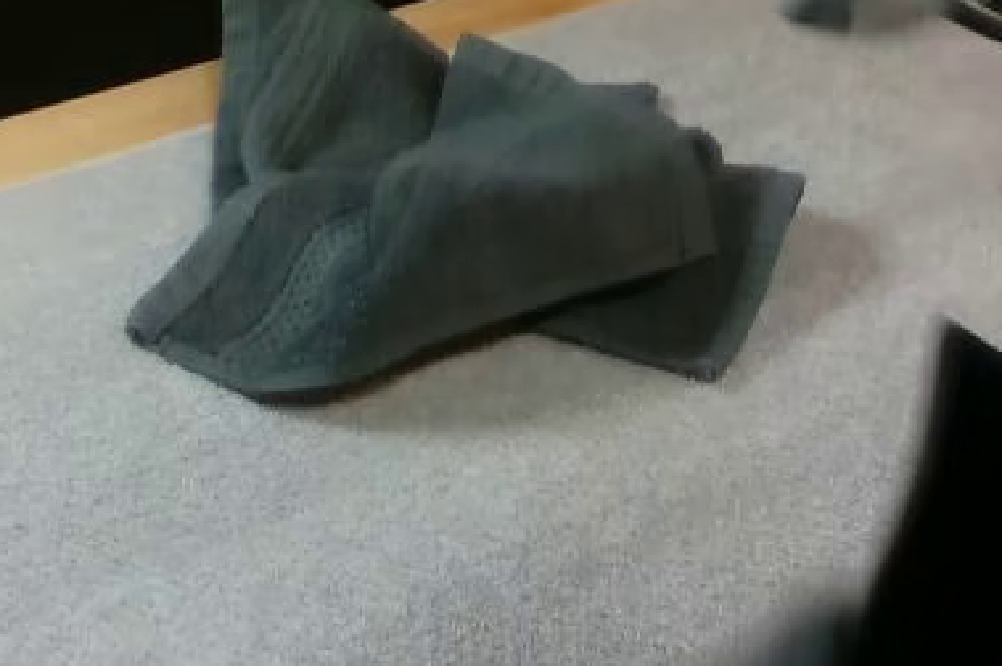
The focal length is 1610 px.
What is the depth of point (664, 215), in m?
0.63
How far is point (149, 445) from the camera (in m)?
0.60
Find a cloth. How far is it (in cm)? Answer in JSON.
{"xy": [413, 202], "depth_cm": 59.9}
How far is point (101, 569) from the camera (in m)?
0.55
